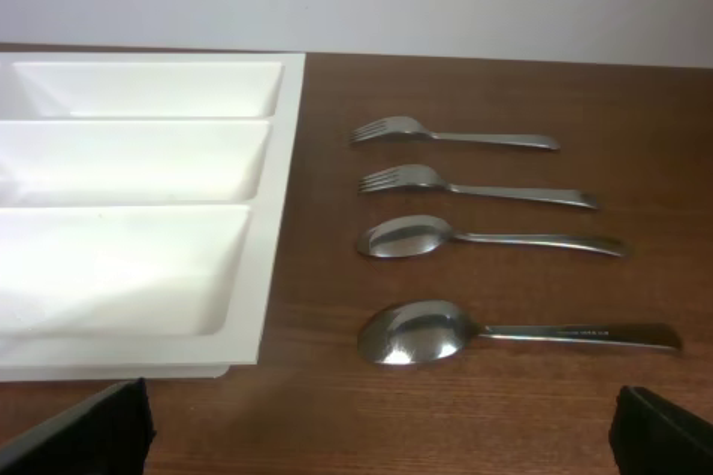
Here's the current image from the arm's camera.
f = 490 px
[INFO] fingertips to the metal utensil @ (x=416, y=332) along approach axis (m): 0.155
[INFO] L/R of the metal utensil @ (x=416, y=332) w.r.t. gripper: right
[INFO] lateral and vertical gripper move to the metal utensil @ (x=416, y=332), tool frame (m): right: 0.021 / down: 0.095
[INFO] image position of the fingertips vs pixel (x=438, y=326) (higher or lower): lower
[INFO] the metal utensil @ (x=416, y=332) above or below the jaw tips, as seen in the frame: above
